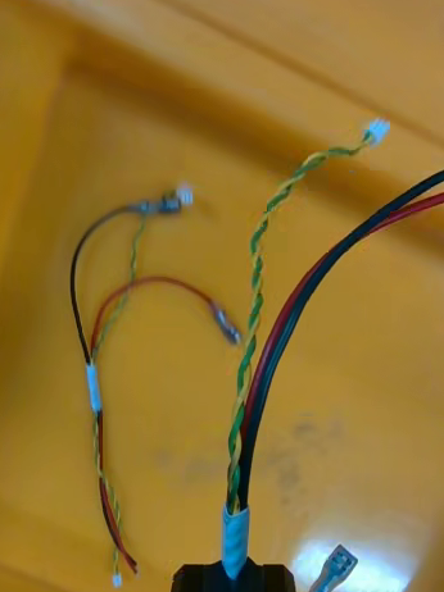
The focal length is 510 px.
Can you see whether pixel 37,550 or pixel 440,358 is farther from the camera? pixel 37,550
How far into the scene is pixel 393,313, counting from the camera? 22.7 centimetres
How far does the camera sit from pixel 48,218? 22.9 centimetres
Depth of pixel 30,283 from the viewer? 23.7 centimetres
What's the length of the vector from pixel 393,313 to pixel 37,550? 22.9 centimetres
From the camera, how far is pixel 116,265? 23.1 centimetres
